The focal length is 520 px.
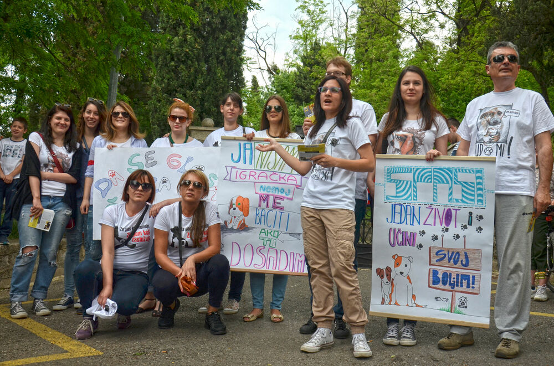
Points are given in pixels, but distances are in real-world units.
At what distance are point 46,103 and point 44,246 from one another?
11.2 ft

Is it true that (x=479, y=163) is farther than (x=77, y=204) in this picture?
No

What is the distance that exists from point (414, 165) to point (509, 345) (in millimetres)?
1539

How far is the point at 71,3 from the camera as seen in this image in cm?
736

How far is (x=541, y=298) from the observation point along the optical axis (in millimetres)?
6305

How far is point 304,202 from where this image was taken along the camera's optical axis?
168 inches

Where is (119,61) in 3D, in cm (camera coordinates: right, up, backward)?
(-244, 189, -812)

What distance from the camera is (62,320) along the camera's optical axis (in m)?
5.08

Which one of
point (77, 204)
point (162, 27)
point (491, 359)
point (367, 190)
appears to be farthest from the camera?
point (162, 27)

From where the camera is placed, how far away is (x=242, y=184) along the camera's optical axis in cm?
533

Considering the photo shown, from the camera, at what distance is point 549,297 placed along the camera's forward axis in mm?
6527

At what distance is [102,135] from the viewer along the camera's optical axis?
5.61 metres

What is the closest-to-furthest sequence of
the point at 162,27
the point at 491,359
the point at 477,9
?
the point at 491,359
the point at 477,9
the point at 162,27

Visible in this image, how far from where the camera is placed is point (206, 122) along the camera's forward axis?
44.4ft

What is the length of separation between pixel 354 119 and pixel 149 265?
2733mm

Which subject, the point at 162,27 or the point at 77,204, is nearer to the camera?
the point at 77,204

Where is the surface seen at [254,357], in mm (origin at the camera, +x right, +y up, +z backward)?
(-174, -1318, -3955)

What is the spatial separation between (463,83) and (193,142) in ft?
34.2

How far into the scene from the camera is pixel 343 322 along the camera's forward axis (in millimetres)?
4500

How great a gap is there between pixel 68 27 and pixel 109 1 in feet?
2.54

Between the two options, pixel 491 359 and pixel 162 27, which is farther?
pixel 162 27

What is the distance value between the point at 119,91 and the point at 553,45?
15.0 m

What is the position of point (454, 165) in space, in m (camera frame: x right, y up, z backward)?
(1.42, 0.14, -4.20)
